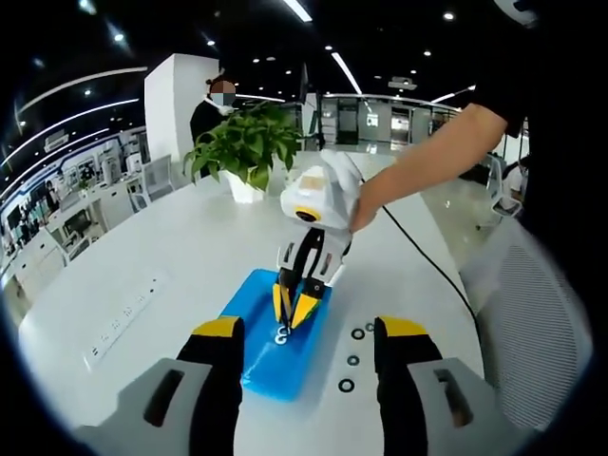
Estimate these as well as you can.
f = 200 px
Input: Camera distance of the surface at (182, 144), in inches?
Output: 94.3 inches
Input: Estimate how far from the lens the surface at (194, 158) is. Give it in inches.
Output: 20.5 inches
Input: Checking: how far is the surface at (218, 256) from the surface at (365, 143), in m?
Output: 6.069 metres
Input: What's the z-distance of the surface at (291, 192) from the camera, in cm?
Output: 19.2 centimetres
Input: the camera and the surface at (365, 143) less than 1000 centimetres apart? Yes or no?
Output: yes
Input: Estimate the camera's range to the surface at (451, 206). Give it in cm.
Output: 246.2 centimetres
